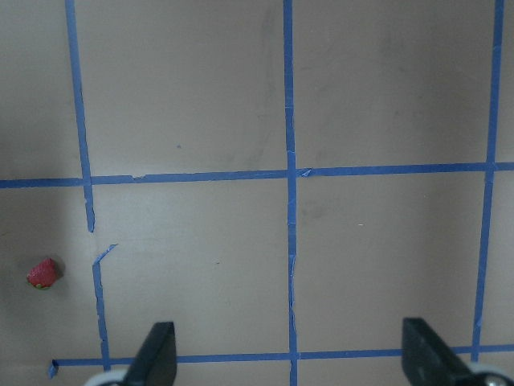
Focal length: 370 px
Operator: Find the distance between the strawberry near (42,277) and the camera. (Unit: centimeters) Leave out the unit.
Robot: 43.7
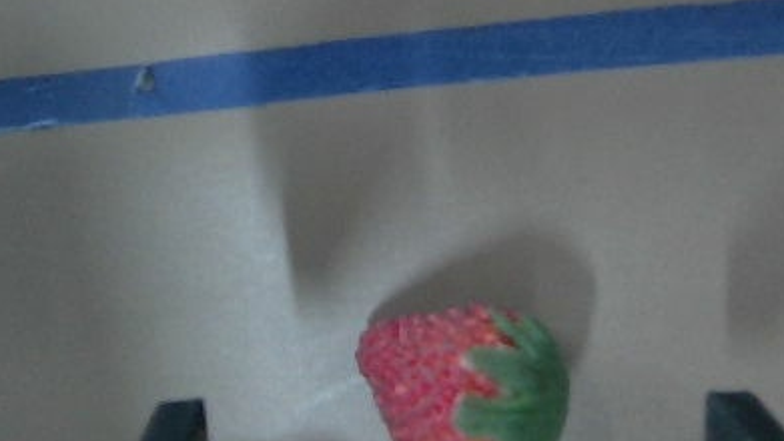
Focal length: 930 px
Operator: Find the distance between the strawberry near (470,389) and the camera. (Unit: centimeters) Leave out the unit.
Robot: 14.5
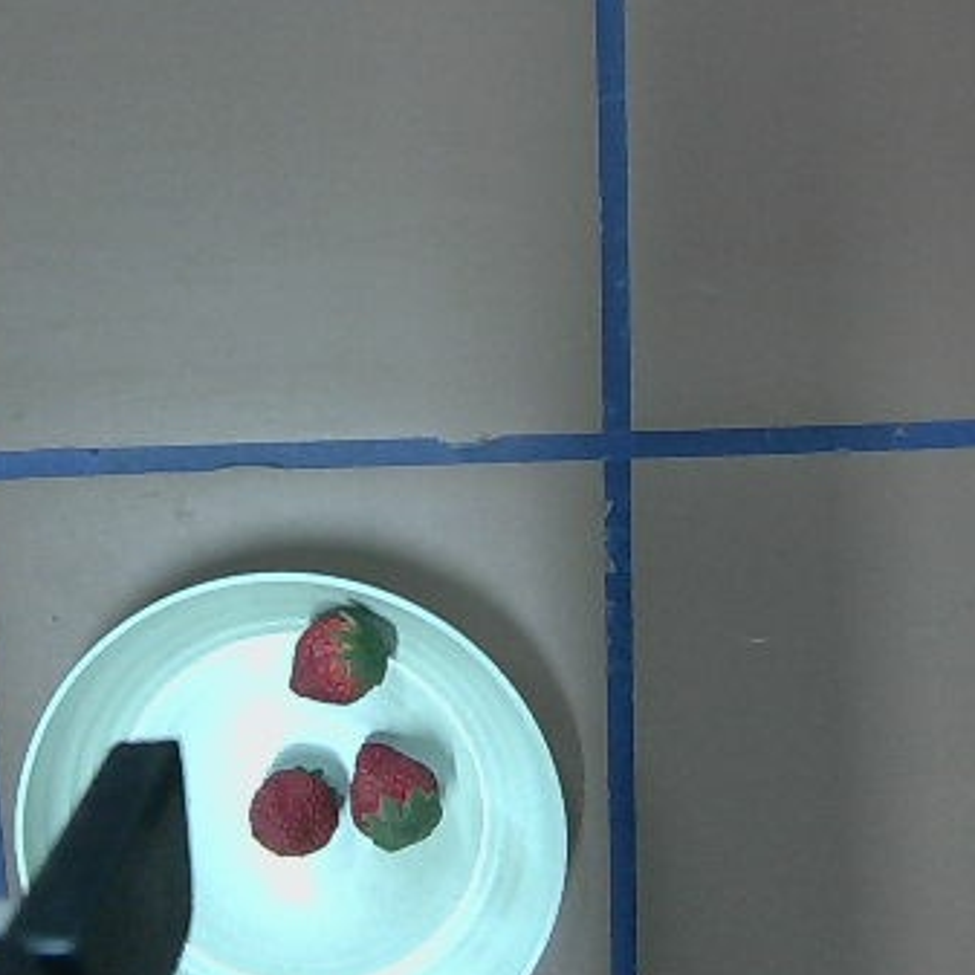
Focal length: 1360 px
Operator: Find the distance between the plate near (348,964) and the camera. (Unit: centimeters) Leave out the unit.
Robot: 50.9
